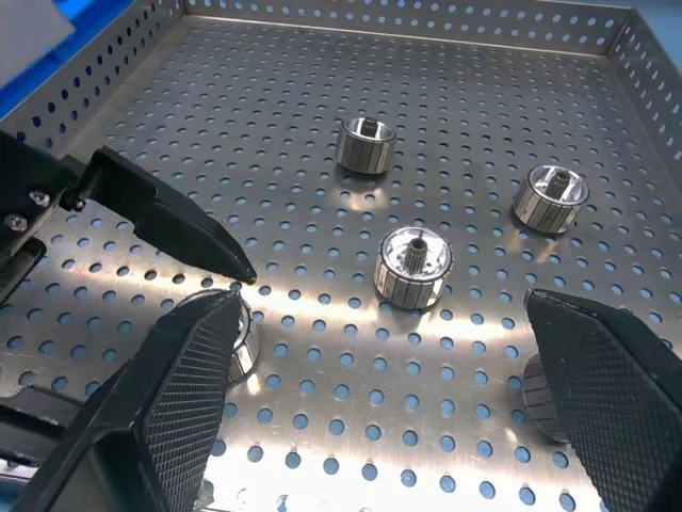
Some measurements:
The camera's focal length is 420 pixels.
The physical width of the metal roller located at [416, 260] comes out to 3 cm.
